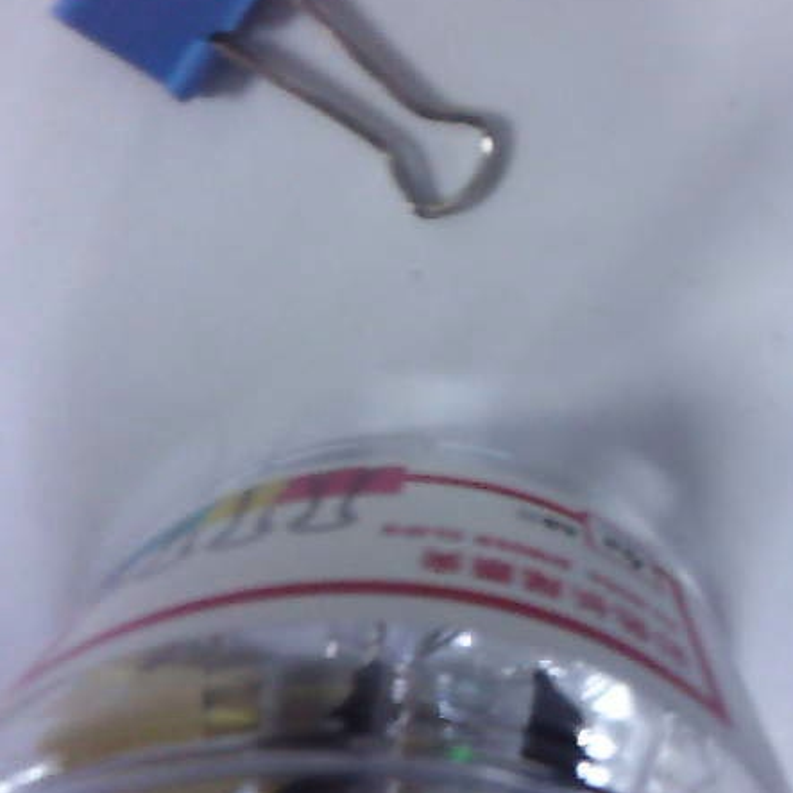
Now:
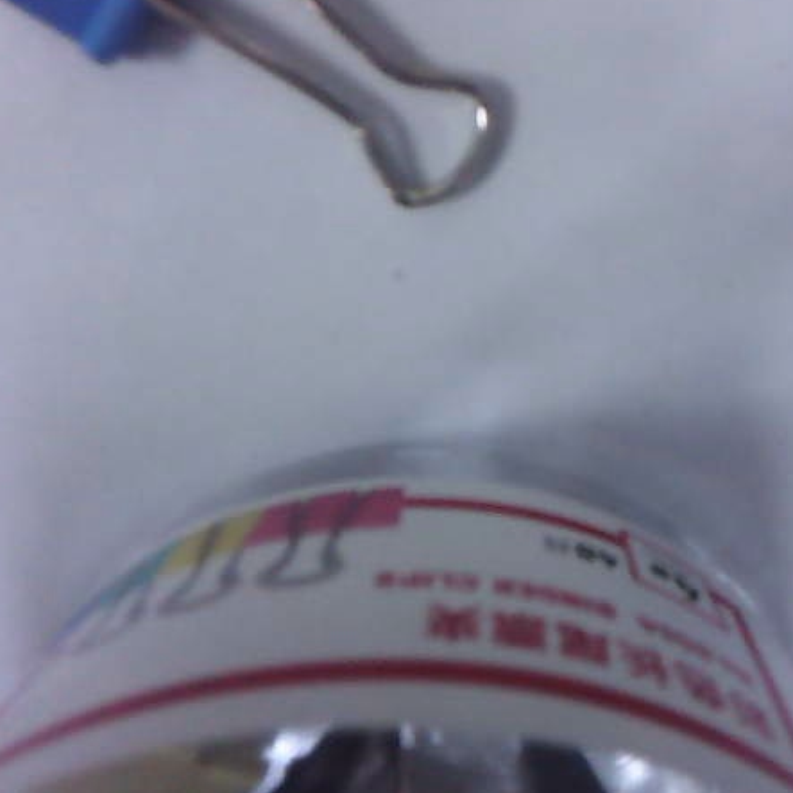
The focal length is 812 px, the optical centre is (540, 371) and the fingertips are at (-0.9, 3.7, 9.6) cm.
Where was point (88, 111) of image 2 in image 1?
[166, 140]
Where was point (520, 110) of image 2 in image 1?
[519, 140]
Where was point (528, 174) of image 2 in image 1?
[525, 193]
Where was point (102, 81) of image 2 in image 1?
[180, 115]
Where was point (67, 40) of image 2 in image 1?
[155, 83]
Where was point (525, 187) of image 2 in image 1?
[522, 203]
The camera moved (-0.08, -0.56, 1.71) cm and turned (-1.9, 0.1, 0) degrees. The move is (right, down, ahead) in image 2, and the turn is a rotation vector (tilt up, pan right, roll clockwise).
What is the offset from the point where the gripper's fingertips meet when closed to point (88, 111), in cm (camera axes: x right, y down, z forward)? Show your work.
Match in image 1: (166, 140)
Lens distortion: small
Corrected for the turn = (166, 140) rotated by (1.9, -0.1, 0) degrees = (160, 110)
Shift in x = 160 - 88 = 72 px
Pixels from centre = 160 - 540 = -380 px
Depth = (focal length * move right - pixels from centre * move ahead) / shift = (812 * (-0.08) - (-380) * 1.71) / 72 = (-64.96 - (-649.8)) / 72 = 584.84 / 72 = 8.1 cm
Right of the camera = (x - centre x) * depth / focal length = (88 - 540) * 8.1 / 812 = -4.5 cm
Down from the camera = (y - centre y) * depth / focal length = (111 - 371) * 8.1 / 812 = -2.6 cm
Offset = (right, down, depth) - fingertips = (-4.5, -2.6, 8.1) - (-0.9, 3.7, 9.6) = (-3.6, -6.3, -1.5) cm
Between the fingers? no
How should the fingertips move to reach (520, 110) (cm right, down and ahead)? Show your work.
Match in image 1: (519, 140)
Lens distortion: small
Corrected for the turn = (519, 140) rotated by (1.9, -0.1, 0) degrees = (517, 111)
Shift in x = 517 - 520 = -3 px, too small to triangulate
Estimated depth ≈ 8.3 cm
Right of the camera = (x - centre x) * depth / focal length = (520 - 540) * 8.3 / 812 = -0.2 cm
Down from the camera = (y - centre y) * depth / focal length = (110 - 371) * 8.3 / 812 = -2.7 cm
Offset = (right, down, depth) - fingertips = (-0.2, -2.7, 8.3) - (-0.9, 3.7, 9.6) = (0.7, -6.4, -1.3) cm
Between the fingers? no
